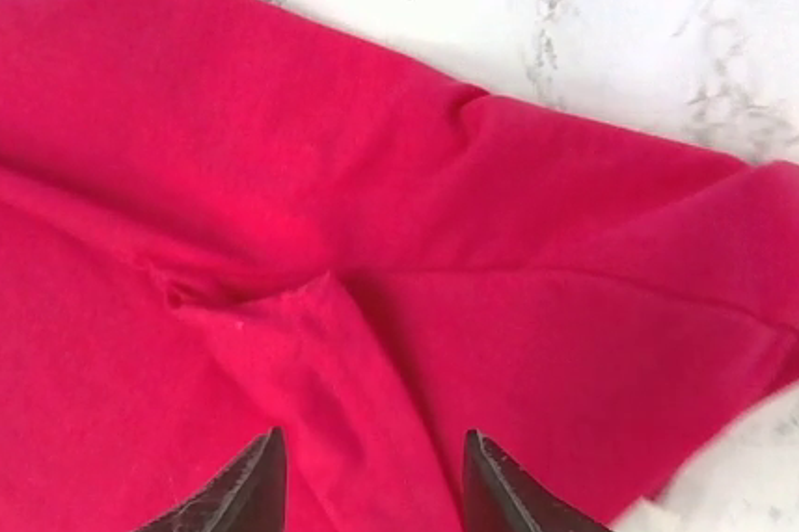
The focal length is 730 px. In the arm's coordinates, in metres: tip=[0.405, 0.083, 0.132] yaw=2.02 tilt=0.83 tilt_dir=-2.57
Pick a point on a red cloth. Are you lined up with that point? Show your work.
Red cloth: pixel (127, 222)
Going straight down, the gripper lands at: (418, 397)
Error right in the image ≈ -0.106 m
Error up in the image ≈ 0.066 m
Image right, in the arm's axes = (cos(yaw), sin(yaw)) = (cos(2.02), sin(2.02)) = (-0.434, 0.901)
Image up, in the arm's axes = (-sin(yaw), cos(yaw)) = (-0.901, -0.434)
Move = error right × image right + error up × image up = -0.106 × (-0.434, 0.901) + 0.066 × (-0.901, -0.434) = (-0.013, -0.124) m
New position = tip + move = (0.405, 0.083) + (-0.013, -0.124) = (0.392, -0.041) m
Length of the move = √((-0.013)² + (-0.124)²) = 0.125 m
Lined up (within 0.02 m)? 0.125 ≥ 0.02, so no
